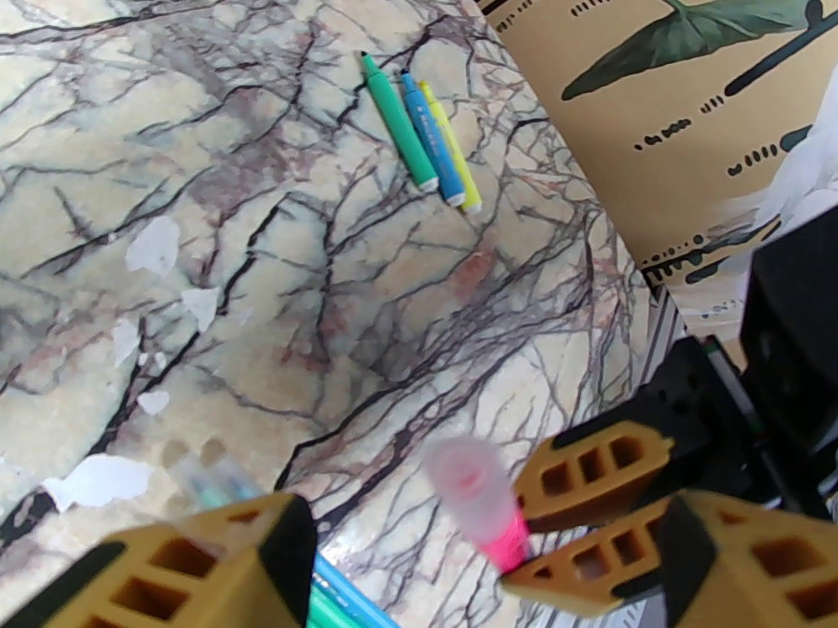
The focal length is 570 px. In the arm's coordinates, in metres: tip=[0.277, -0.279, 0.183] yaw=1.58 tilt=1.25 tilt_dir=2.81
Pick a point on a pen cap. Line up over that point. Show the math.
Pen cap: pixel (477, 483)
Spot straight below the gripper: (172, 526)
Offset right in the picture ≈ 0.014 m
Offset up in the picture ≈ 0.008 m
Picture right, in the arm's axes = (cos(yaw), sin(yaw)) = (cos(1.58), sin(1.58)) = (-0.009, 1.000)
Picture up, in the arm's axes = (-sin(yaw), cos(yaw)) = (-1.000, -0.009)
Move = offset right × picture right + offset up × picture up = 0.014 × (-0.009, 1.000) + 0.008 × (-1.000, -0.009) = (-0.008, 0.014) m
New position = tip + move = (0.277, -0.279) + (-0.008, 0.014) = (0.269, -0.265) m
Distance to move = √((-0.008)² + 0.014²) = 0.016 m
Lined up to begin with (within 0.02 m)? 0.016 < 0.02, so yes
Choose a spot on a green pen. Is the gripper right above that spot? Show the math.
Green pen: pixel (388, 102)
Spot straight below the gripper: (172, 526)
Offset right in the picture ≈ 0.078 m
Offset up in the picture ≈ 0.313 m
Picture right, in the arm's axes = (cos(yaw), sin(yaw)) = (cos(1.58), sin(1.58)) = (-0.009, 1.000)
Picture up, in the arm's axes = (-sin(yaw), cos(yaw)) = (-1.000, -0.009)
Move = offset right × picture right + offset up × picture up = 0.078 × (-0.009, 1.000) + 0.313 × (-1.000, -0.009) = (-0.314, 0.075) m
New position = tip + move = (0.277, -0.279) + (-0.314, 0.075) = (-0.037, -0.204) m
Distance to move = √((-0.314)² + 0.075²) = 0.323 m
Lined up (within 0.02 m)? 0.323 ≥ 0.02, so no
